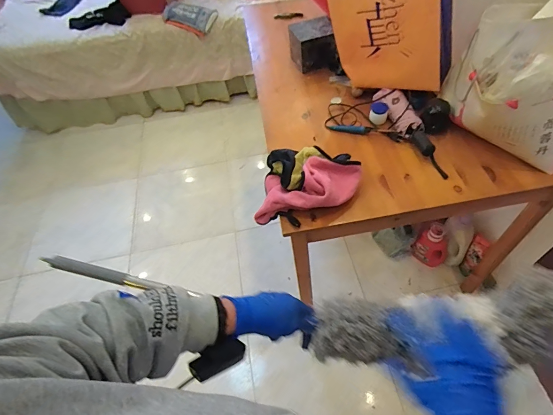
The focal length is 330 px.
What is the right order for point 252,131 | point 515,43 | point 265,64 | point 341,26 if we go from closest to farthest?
point 515,43, point 341,26, point 265,64, point 252,131

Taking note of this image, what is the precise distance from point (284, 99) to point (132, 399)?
0.921 meters

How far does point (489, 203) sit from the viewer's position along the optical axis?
29.73 inches

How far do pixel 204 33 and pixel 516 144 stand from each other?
1.708m

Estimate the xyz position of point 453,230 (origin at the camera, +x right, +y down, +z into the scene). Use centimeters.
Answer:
(69.8, 9.1, 124.9)

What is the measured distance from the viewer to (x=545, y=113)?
64.7 cm

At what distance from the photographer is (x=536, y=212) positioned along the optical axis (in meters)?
0.847

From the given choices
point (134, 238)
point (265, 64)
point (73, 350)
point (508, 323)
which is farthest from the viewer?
point (134, 238)

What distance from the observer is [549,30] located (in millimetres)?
630

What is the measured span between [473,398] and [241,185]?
147.9 centimetres

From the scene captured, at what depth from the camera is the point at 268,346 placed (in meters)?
1.309

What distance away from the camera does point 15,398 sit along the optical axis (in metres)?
0.191

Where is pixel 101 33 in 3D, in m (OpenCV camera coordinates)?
(-0.934, -0.938, 1.907)

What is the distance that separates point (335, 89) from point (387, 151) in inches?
11.78

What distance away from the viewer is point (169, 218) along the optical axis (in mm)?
1810

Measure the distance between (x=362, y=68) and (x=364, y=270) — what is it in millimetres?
887

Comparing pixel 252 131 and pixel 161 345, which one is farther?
pixel 252 131

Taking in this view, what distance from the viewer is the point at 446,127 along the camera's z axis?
0.849m

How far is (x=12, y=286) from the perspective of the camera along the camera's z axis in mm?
1612

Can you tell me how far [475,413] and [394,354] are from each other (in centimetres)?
12.5

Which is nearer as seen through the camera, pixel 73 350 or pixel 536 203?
pixel 73 350

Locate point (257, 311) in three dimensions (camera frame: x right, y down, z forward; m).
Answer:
(-0.023, 0.140, 0.442)

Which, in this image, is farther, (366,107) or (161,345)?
(366,107)
